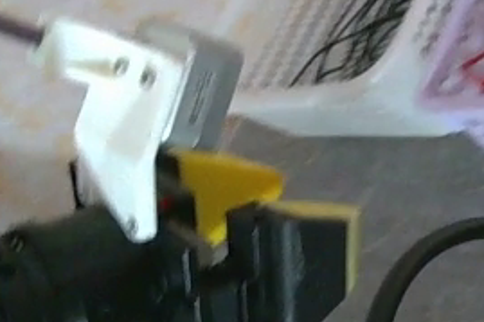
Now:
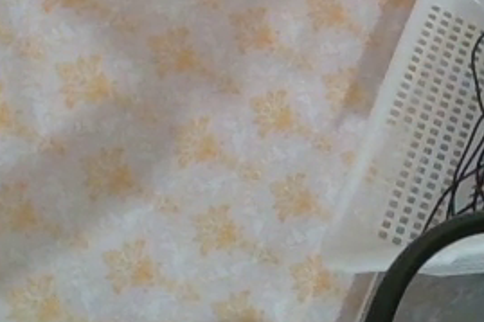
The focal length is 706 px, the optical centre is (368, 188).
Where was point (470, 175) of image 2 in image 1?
[346, 39]
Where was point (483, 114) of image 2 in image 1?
out of view
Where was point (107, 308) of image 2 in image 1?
out of view
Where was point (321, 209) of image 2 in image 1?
hidden
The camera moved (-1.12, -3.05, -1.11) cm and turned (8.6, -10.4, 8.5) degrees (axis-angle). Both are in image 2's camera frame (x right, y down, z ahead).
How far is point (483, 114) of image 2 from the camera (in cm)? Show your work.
In image 1: out of view, so can't triangulate
Estimated depth ≈ 66.6 cm
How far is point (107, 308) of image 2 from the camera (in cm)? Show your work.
In image 1: out of view, so can't triangulate
Estimated depth ≈ 69.1 cm
